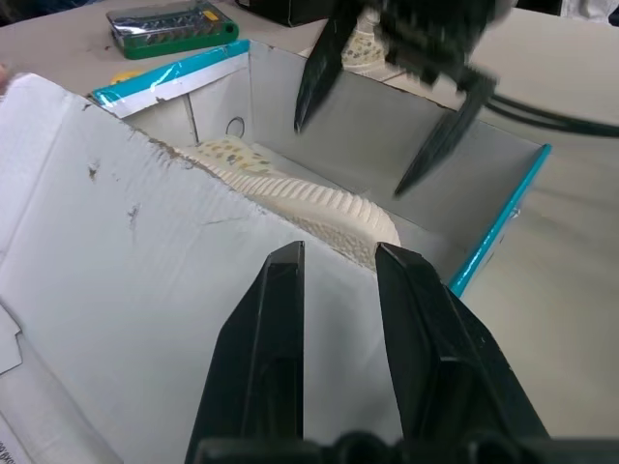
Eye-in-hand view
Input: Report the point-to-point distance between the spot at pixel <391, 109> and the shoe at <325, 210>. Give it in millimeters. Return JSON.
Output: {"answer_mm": 93}
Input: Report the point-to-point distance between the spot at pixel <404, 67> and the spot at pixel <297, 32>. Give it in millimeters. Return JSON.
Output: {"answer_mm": 385}
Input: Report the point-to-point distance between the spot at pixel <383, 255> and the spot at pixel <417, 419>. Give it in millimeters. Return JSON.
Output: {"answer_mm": 37}
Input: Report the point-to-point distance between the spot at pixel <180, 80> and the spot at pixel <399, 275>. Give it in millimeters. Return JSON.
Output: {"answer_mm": 226}
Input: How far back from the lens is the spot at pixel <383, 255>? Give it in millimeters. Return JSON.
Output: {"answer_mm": 91}
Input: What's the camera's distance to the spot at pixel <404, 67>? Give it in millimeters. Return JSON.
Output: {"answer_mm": 192}
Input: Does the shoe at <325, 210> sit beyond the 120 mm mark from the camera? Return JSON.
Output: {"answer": true}
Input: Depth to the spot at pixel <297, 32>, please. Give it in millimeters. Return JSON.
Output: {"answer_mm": 518}
